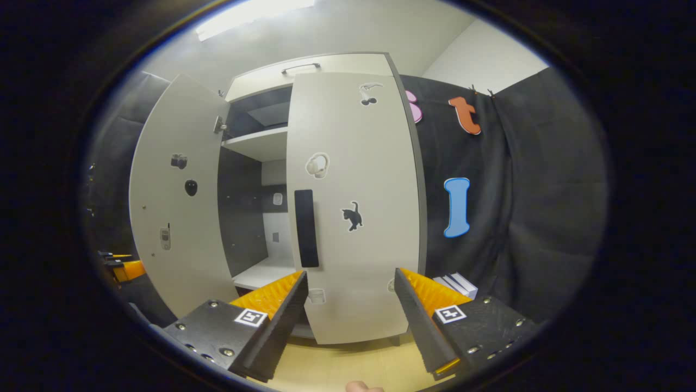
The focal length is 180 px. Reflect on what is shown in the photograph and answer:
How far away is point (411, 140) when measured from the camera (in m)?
0.375

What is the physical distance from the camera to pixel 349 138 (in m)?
0.375

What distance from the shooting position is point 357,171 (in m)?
0.375

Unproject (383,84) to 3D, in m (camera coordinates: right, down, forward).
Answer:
(0.096, -0.365, 0.378)

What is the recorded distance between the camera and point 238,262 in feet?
1.612

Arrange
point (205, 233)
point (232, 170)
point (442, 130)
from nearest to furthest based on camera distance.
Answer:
point (205, 233) → point (232, 170) → point (442, 130)

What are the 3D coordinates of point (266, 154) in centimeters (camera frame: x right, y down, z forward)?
(-32.6, -20.5, 61.4)

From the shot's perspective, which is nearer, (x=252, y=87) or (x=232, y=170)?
(x=252, y=87)

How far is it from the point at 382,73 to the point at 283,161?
580 millimetres

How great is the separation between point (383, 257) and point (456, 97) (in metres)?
1.081

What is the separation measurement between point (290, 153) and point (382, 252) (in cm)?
33.2

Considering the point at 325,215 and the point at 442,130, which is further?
the point at 442,130

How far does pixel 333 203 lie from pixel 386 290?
274 millimetres

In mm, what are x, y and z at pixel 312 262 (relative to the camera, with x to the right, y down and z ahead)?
(-78, 149, 342)

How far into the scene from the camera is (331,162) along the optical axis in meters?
0.374

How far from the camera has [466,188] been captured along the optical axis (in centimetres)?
74.7

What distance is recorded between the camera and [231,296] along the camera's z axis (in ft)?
1.247

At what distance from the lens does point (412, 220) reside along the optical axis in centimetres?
37.2

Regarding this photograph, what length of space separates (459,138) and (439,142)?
0.136m

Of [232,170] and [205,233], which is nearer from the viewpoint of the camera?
[205,233]

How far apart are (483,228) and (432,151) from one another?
0.559m

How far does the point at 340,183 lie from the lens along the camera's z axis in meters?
0.374

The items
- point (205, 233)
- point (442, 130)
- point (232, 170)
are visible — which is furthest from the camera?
point (442, 130)
